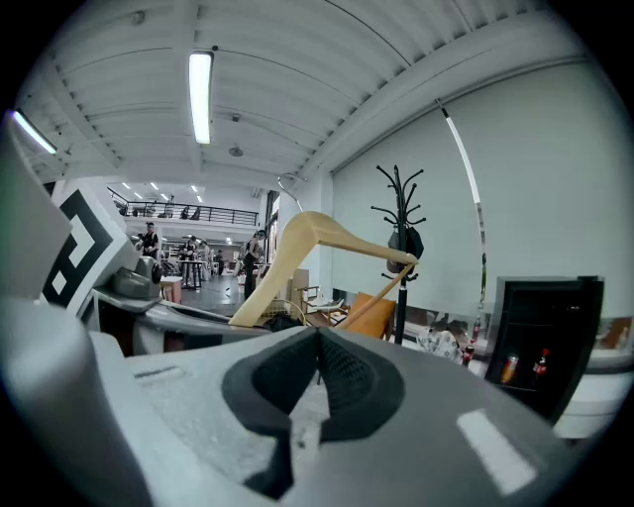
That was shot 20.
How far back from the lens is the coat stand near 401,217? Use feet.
2.7
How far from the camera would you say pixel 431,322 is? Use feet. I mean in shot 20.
3.7
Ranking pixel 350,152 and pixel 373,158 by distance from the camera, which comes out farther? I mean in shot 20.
pixel 350,152
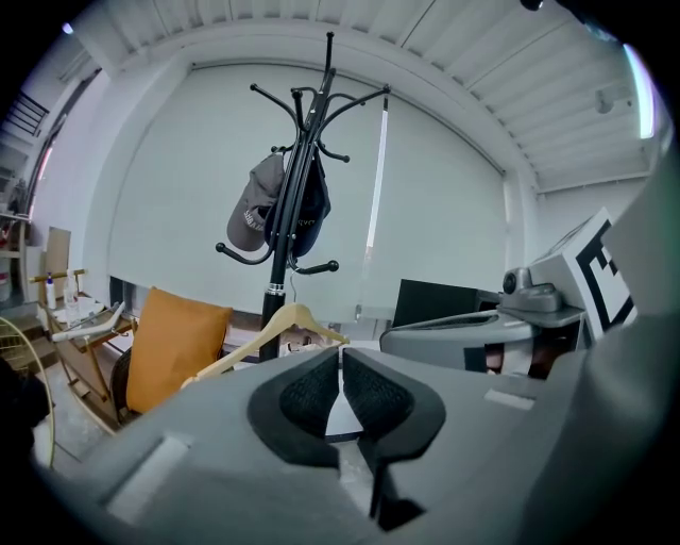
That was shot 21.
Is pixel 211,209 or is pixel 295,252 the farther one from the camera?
pixel 211,209
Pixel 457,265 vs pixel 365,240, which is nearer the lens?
pixel 365,240
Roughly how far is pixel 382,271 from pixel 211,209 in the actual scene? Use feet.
3.3
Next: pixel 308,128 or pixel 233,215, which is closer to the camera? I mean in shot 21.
pixel 308,128
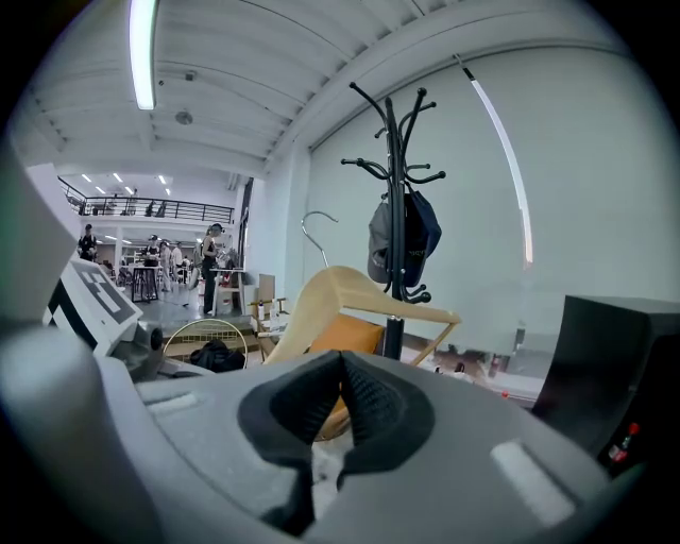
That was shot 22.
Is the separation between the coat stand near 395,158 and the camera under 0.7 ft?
No
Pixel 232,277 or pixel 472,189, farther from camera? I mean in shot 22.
pixel 232,277
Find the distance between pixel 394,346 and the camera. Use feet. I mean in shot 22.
1.3
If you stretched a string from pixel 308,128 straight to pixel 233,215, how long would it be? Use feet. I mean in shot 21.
1.0
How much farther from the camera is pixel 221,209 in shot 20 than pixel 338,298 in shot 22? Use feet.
20.0
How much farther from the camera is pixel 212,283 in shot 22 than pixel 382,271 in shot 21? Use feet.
4.4
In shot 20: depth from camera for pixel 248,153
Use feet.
7.1
